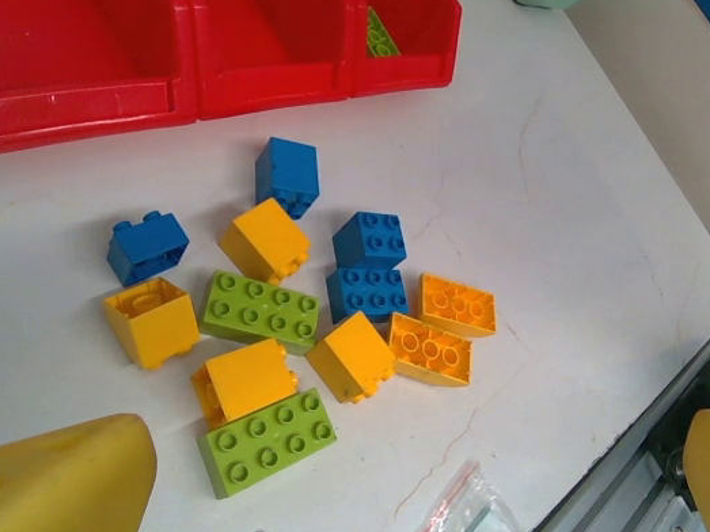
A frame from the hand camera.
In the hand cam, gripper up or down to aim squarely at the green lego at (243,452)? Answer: down
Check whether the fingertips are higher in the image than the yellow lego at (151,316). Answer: no
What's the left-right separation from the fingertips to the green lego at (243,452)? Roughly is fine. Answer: 3 inches left
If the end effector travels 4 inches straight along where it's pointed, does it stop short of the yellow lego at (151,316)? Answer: yes
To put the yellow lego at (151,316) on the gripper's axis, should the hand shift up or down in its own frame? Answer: down
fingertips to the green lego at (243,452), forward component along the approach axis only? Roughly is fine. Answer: around 5 inches
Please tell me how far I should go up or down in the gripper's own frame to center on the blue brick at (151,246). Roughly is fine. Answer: 2 inches down
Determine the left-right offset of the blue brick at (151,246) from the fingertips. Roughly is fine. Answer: 5 inches left
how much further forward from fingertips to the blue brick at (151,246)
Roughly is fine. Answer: around 7 inches
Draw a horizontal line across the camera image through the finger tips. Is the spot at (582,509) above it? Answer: no
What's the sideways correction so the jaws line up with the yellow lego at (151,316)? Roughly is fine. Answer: 5 inches left
